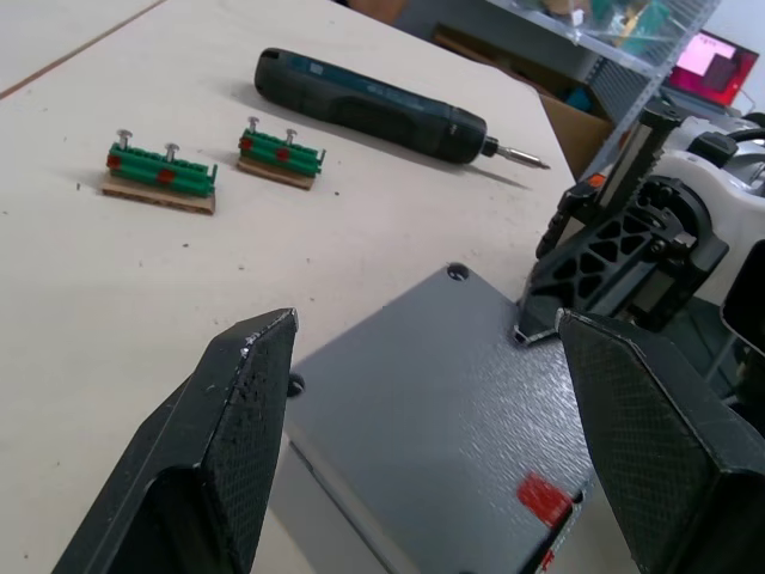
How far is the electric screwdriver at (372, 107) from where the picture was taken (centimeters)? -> 32.8 cm.
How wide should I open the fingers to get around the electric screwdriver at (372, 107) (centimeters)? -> 3.6 cm.
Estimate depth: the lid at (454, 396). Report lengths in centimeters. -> 12.5 cm.
